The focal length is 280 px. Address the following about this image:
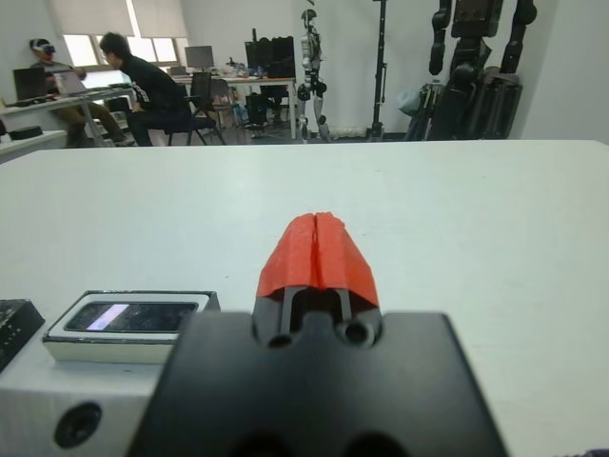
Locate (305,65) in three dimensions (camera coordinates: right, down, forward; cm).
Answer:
(-8.2, -190.0, 296.9)

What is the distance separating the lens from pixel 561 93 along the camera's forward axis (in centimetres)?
185.4

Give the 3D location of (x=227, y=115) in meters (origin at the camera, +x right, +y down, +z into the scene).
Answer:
(-1.124, -1.714, 3.716)

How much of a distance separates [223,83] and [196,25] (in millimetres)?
1435

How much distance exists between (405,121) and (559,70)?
155.0 cm

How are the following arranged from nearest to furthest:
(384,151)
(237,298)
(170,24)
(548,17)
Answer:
1. (237,298)
2. (384,151)
3. (548,17)
4. (170,24)

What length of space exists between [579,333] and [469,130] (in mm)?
2556

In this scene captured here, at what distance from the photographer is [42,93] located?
7.488ft

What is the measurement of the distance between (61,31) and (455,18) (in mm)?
3823

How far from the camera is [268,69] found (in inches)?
134.26

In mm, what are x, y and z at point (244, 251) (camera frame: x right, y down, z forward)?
(-72, 5, 294)

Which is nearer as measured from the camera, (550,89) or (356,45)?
(550,89)

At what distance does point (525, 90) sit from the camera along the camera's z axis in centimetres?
218.1

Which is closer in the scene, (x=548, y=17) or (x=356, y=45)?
(x=548, y=17)

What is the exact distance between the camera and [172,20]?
378.5 cm

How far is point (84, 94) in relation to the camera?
8.338ft

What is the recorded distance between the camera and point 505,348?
0.184 meters

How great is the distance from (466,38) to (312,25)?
1.961m

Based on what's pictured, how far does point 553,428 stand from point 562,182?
0.425m

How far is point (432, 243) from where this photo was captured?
0.293 m

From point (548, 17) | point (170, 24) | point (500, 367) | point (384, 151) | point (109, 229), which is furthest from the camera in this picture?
point (170, 24)

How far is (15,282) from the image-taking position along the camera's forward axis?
0.865ft

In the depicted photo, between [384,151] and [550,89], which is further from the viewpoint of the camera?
[550,89]
